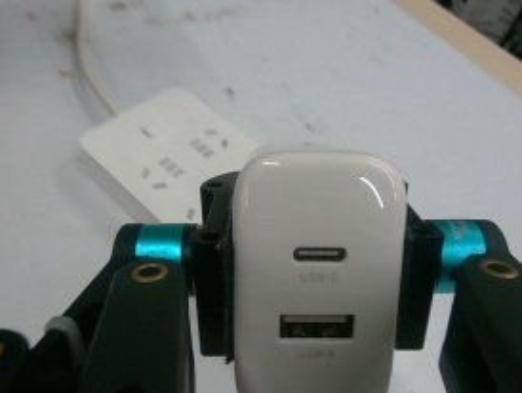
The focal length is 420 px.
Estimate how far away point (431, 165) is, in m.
0.324
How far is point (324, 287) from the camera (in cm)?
8.6
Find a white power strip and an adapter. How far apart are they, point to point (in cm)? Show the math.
White power strip: at (160, 147), depth ≈ 26.9 cm
Adapter: at (319, 199), depth ≈ 8.3 cm
Gap in the image plane ≈ 9.1 cm
Depth gap = 26.9 - 8.3 = 18.6 cm
Straight-line distance = √(gap in the image plane² + depth gap²) = √(9.1² + 18.6²) = 20.7 cm
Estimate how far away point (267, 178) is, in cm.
8.2
